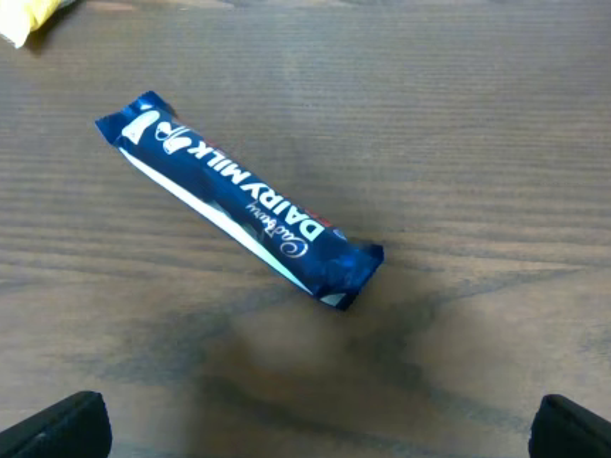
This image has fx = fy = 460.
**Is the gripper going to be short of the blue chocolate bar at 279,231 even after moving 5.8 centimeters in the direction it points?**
Yep.

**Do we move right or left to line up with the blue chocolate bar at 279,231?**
Should be left.

